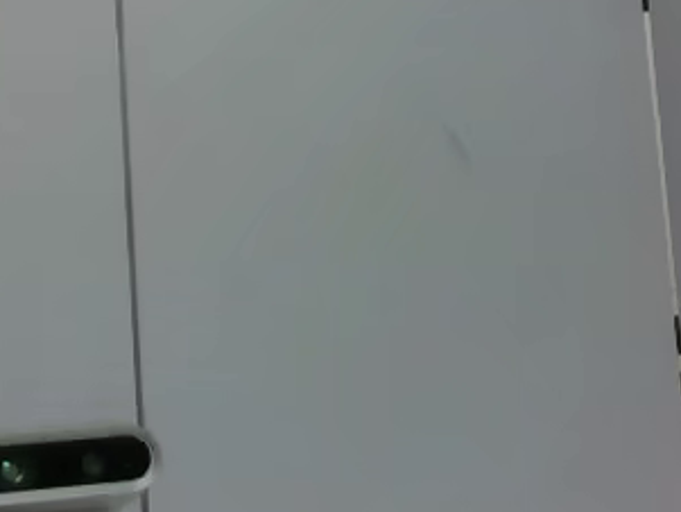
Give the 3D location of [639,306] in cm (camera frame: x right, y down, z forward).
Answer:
(21.3, 3.6, 98.7)

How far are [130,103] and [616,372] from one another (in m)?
0.390

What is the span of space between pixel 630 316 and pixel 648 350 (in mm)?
27

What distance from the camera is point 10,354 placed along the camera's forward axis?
2.749ft

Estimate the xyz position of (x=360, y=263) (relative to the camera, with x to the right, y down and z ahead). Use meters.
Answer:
(0.014, 0.005, 0.922)

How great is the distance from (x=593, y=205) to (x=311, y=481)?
11.22 inches

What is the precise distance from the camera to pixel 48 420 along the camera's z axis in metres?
0.842

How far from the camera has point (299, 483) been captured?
89.5 centimetres

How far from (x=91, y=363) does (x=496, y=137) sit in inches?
12.79

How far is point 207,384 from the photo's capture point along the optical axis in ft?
2.886

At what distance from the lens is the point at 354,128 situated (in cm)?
92.9

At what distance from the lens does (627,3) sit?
3.305ft

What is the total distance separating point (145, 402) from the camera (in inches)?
34.10

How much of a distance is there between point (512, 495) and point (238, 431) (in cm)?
19.9

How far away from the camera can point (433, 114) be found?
0.951 m

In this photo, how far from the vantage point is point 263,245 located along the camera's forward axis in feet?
2.955

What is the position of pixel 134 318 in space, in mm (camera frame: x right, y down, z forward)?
(-131, 40, 868)

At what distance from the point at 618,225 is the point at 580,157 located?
5.6cm
